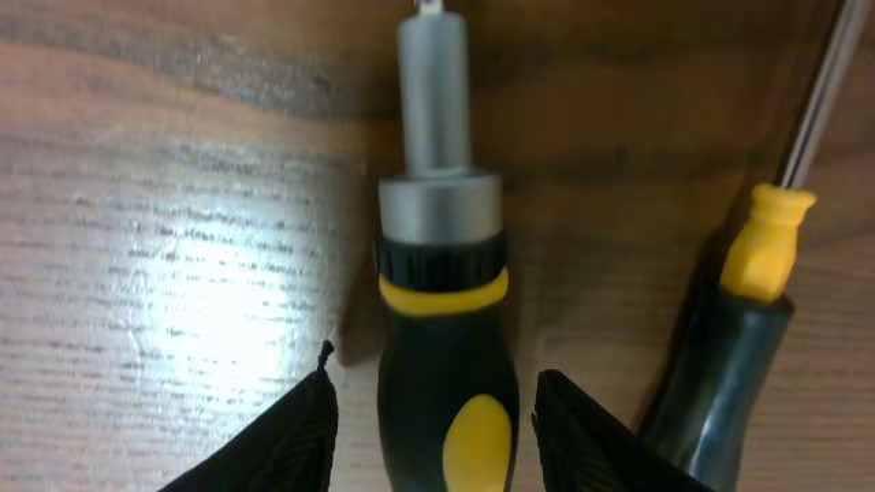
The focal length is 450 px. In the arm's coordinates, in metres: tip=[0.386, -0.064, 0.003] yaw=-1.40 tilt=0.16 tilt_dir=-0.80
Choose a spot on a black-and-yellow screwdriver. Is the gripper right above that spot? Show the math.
Black-and-yellow screwdriver: pixel (447, 395)
Going straight down, the gripper lands at: (432, 407)
Offset right in the image ≈ 0.000 m
Offset up in the image ≈ 0.013 m
Image right, in the arm's axes = (cos(yaw), sin(yaw)) = (cos(-1.40), sin(-1.40)) = (0.170, -0.985)
Image up, in the arm's axes = (-sin(yaw), cos(yaw)) = (0.985, 0.170)
Move = offset right × image right + offset up × image up = 0.000 × (0.170, -0.985) + 0.013 × (0.985, 0.170) = (0.013, 0.002) m
Target = tip + move = (0.386, -0.064) + (0.013, 0.002) = (0.399, -0.062) m
Distance to move = √(0.013² + 0.002²) = 0.013 m
Lined up (within 0.02 m)? 0.013 < 0.02, so yes
